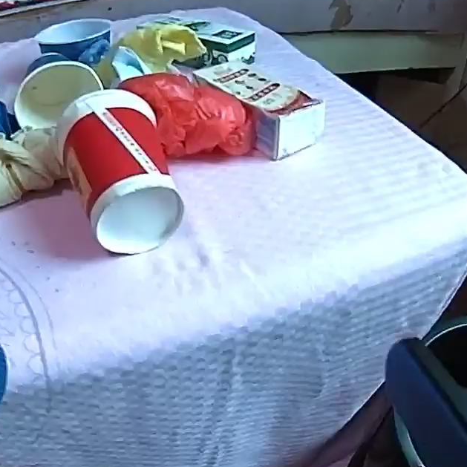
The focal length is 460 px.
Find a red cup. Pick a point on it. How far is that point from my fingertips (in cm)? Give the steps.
Where the fingertips would meet: pixel (190, 329), depth ≈ 13.1 cm
Red cup: pixel (124, 171), depth ≈ 23.1 cm
Ahead = object depth - fingertip depth = 23.1 - 13.1 = 10.0 cm
Right of the fingertips ≈ -3.4 cm
Down from the fingertips ≈ -5.5 cm
Straight-line distance = √(ahead² + right² + down²) = √(10.0² + (-3.4)² + (-5.5)²) = 11.9 cm
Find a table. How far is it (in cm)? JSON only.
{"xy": [279, 240], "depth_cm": 26.3}
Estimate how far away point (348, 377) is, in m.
0.329
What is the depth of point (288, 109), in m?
0.326
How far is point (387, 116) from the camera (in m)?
0.375
